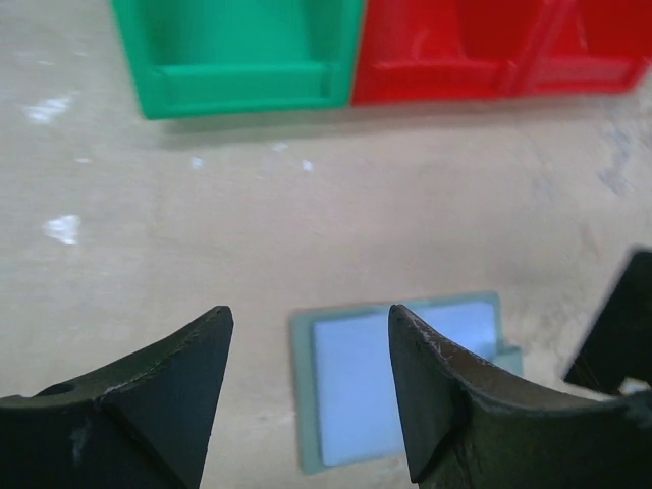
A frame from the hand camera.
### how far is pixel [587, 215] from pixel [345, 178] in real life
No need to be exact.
Around 21 cm.

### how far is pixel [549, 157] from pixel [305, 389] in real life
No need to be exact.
Around 27 cm.

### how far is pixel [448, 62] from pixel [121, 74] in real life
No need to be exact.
Around 20 cm.

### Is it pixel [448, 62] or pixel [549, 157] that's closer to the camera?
Pixel [448, 62].

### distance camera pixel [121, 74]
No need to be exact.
Around 24 cm.

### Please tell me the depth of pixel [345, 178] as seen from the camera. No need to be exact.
Around 27 cm.

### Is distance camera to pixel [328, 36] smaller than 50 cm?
Yes.

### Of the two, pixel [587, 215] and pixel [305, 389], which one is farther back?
Pixel [587, 215].

